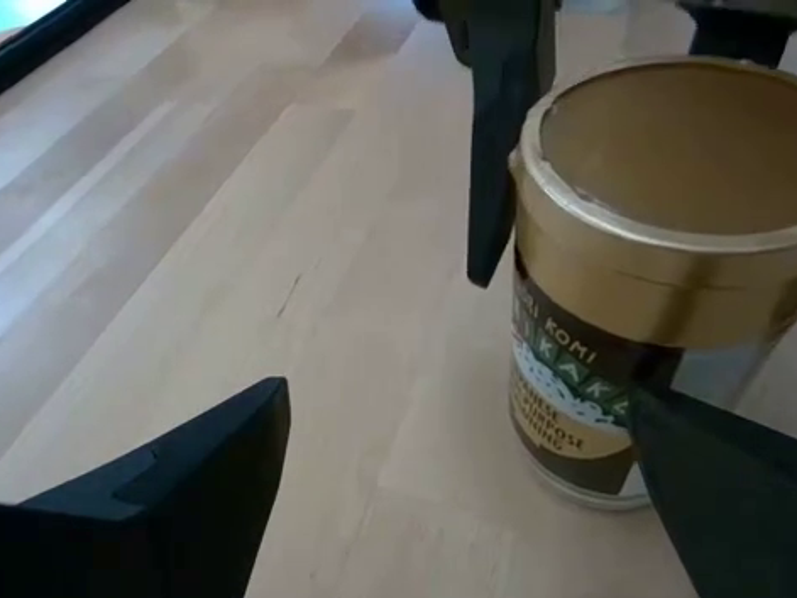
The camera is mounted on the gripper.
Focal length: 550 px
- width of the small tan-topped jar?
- Around 60 mm.
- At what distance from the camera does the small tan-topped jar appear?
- Around 97 mm.
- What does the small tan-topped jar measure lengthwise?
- Around 94 mm.
